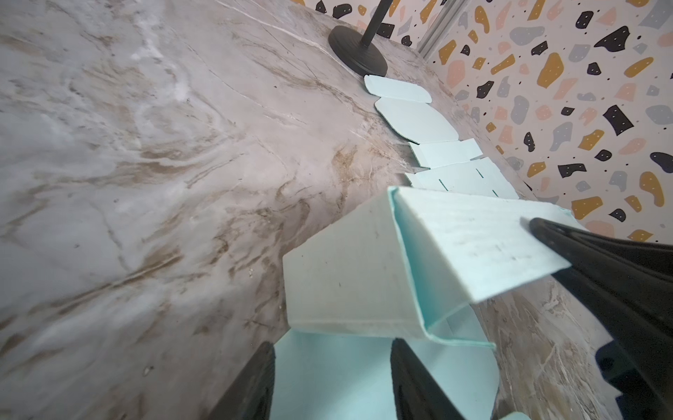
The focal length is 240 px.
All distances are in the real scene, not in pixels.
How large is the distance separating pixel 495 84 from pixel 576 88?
0.154 meters

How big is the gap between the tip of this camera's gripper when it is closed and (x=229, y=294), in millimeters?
77

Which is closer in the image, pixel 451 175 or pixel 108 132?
pixel 108 132

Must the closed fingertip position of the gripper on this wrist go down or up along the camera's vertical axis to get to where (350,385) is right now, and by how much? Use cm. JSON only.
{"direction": "down", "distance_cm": 4.6}

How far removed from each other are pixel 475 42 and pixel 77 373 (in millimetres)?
854

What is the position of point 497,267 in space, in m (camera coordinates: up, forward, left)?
(-0.013, 0.069, -0.048)

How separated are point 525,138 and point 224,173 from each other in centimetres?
70.3

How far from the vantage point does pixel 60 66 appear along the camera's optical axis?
15.8cm

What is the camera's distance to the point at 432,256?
6.6cm

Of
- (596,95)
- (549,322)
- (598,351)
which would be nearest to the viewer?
(598,351)

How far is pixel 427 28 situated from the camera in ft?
2.128

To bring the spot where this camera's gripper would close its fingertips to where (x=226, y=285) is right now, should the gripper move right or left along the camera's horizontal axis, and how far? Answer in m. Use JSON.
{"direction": "left", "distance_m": 0.063}

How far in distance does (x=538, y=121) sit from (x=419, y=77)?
30.1cm

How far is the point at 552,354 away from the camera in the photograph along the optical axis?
27.0 centimetres

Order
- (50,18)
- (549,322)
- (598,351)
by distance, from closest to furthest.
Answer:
(598,351)
(50,18)
(549,322)

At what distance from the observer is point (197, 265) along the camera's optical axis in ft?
0.459

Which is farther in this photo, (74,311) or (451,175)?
(451,175)

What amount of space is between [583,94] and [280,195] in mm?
689

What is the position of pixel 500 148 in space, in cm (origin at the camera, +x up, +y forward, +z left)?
(17.8, 62.1, -44.0)

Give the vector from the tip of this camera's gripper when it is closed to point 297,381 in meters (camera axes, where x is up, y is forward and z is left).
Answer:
(-0.035, 0.042, 0.019)

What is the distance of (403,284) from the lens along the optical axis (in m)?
0.071

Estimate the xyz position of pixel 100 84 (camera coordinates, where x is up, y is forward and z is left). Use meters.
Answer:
(0.090, 0.166, 0.163)

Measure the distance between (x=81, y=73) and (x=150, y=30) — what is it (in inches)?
3.26

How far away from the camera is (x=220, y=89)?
0.219 m

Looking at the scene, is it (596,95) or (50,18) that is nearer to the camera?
(50,18)

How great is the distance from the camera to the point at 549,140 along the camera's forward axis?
0.551 meters

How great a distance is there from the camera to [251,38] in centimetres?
28.7
